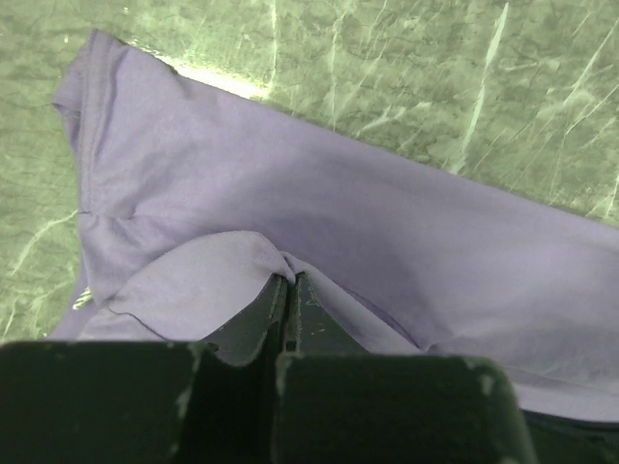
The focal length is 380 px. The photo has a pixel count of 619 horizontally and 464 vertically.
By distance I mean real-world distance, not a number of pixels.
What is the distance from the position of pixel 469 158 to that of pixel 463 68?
5.2 centimetres

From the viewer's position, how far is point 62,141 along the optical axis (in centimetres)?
21.0

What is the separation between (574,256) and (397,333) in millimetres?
133

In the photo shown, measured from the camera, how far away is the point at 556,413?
27.9 centimetres

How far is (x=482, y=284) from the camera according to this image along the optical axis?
0.844 ft

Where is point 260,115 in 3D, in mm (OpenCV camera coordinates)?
(-26, -65, 207)

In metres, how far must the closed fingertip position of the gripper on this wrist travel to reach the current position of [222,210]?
0.091

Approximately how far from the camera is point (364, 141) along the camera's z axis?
22.3 centimetres

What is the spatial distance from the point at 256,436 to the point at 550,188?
0.251 m

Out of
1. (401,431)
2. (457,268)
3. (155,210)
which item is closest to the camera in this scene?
(401,431)

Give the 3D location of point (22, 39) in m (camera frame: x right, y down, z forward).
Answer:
(-0.147, -0.101, 0.193)

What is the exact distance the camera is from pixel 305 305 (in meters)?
0.104

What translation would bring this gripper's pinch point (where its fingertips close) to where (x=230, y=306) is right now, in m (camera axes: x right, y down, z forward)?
(-0.033, 0.019, 0.040)

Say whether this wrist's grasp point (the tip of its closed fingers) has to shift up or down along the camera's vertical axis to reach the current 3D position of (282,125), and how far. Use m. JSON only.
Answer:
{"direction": "up", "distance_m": 0.078}

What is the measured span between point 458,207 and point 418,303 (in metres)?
0.070

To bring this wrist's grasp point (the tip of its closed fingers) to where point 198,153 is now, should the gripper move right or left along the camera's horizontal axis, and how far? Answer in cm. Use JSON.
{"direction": "left", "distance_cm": 5.4}

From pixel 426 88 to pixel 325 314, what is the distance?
17.1cm

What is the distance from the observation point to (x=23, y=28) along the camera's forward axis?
0.630 feet

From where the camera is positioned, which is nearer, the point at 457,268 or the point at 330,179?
the point at 330,179

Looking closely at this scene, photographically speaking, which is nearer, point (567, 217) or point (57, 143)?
point (57, 143)

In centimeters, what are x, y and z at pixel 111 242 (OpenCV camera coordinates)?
(-11.2, 0.4, 21.5)

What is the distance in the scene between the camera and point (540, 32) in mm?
213

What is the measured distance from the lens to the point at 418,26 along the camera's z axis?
0.680 feet

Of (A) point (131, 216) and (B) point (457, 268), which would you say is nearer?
(A) point (131, 216)

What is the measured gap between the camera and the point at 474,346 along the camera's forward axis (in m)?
0.268

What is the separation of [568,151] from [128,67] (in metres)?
0.260

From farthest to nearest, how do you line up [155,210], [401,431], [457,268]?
1. [457,268]
2. [155,210]
3. [401,431]
